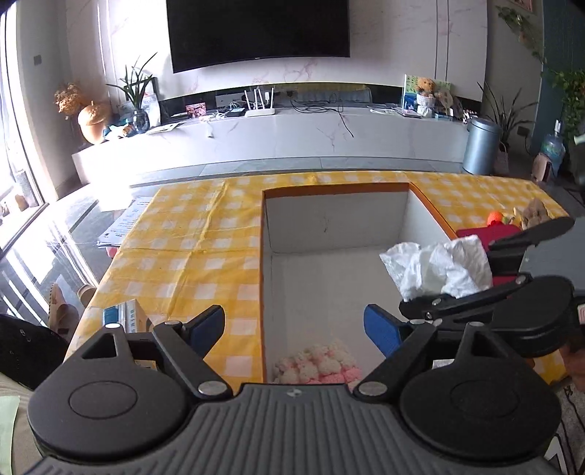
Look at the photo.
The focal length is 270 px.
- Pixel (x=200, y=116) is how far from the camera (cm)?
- Roughly 175.6 cm
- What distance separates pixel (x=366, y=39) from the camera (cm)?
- Roughly 144.0 cm
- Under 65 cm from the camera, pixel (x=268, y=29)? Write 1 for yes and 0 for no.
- 0
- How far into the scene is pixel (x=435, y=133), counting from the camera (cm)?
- Roughly 163.9 cm
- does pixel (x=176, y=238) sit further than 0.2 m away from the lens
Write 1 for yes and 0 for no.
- 1
